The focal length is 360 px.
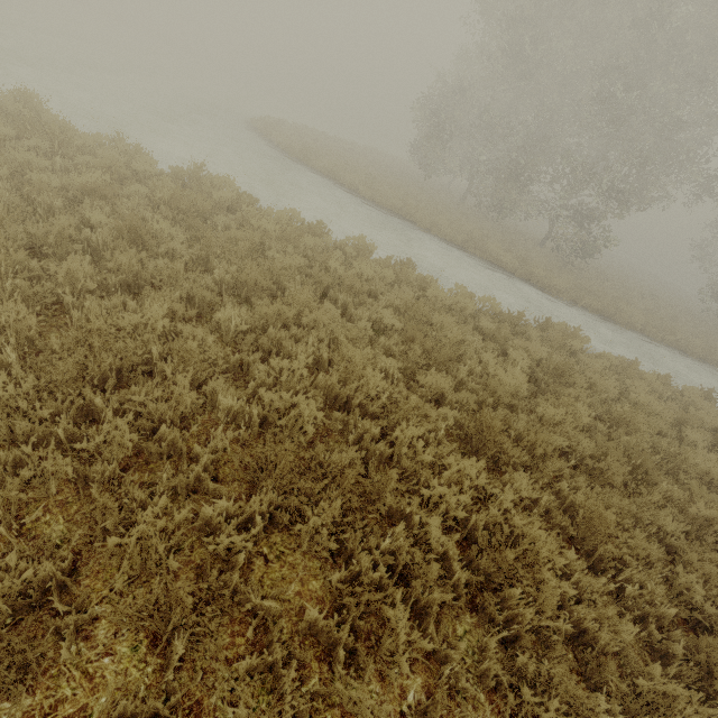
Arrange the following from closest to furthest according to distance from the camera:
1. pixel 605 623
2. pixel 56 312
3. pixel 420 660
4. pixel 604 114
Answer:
pixel 420 660 → pixel 605 623 → pixel 56 312 → pixel 604 114

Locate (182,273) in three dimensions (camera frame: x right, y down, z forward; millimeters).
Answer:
(-2480, -1205, 5039)

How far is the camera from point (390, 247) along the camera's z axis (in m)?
12.8

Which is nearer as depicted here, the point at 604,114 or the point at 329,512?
the point at 329,512

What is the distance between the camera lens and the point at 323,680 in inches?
101

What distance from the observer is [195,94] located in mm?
25250

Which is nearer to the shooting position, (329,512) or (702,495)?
(329,512)

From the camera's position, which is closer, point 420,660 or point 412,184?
point 420,660

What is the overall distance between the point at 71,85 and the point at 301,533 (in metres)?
20.4

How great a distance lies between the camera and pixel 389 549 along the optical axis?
3312 millimetres

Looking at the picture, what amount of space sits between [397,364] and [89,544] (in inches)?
168

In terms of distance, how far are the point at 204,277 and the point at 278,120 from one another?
81.0 feet

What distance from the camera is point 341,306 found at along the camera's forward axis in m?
7.01

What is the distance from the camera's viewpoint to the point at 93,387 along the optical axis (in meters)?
3.63

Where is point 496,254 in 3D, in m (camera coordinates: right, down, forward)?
(6.45, -4.93, 16.86)

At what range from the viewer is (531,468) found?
541 cm

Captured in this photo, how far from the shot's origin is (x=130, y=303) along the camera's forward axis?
452cm

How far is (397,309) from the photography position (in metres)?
7.70

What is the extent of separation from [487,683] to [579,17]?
30243 mm

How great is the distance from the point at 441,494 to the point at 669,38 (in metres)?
24.2

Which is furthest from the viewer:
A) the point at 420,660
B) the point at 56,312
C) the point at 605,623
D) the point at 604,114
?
the point at 604,114

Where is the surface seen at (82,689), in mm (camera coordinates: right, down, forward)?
(-1625, 1941, 2109)
